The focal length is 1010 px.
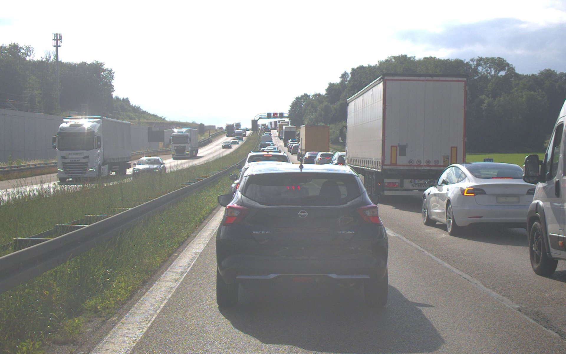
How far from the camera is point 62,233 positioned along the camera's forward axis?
1189 cm

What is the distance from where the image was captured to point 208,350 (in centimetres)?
815

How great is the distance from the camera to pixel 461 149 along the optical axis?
3054cm

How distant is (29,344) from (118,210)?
20.6ft

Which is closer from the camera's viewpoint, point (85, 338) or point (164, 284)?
point (85, 338)

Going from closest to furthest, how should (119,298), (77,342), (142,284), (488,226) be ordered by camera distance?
(77,342) → (119,298) → (142,284) → (488,226)

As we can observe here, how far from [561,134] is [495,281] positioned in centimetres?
202

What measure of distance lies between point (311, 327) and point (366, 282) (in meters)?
0.79

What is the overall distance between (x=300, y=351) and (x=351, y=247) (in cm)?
193

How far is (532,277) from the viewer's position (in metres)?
13.3

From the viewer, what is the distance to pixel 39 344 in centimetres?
781

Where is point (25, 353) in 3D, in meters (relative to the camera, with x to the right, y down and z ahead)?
(-1.91, 1.33, 7.56)

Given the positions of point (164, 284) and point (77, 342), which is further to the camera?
point (164, 284)

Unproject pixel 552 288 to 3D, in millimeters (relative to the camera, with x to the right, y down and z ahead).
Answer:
(3215, 1354, 11975)

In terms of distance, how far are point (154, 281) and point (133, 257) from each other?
446 millimetres

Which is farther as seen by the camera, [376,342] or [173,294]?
[173,294]

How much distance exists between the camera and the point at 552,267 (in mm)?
12937

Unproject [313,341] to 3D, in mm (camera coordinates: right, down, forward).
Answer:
(272, 1403, 8489)

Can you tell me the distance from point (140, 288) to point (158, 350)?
3.74 meters

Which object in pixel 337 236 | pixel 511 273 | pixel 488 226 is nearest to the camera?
pixel 337 236

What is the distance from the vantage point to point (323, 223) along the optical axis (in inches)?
382

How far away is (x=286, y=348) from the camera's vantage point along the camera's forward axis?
817 centimetres

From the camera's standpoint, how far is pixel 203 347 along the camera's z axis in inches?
331
